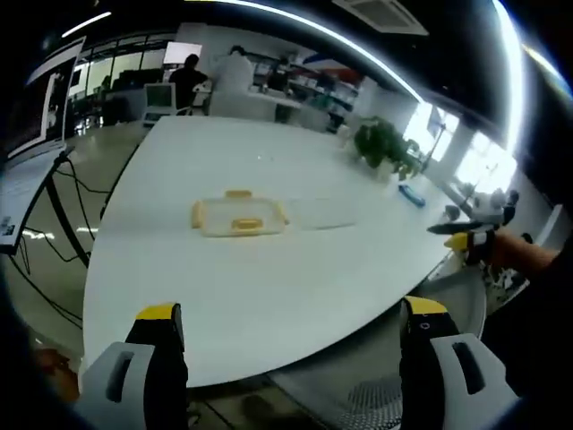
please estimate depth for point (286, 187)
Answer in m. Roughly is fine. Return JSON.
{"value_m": 0.54}
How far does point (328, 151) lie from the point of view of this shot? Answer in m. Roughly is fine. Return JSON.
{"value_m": 0.99}
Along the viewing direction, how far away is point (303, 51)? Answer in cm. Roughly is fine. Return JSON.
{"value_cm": 374}
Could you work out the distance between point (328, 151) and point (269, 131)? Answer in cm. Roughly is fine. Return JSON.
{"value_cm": 35}
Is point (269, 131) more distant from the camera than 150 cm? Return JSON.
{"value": false}
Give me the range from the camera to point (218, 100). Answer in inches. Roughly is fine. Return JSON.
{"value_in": 37}
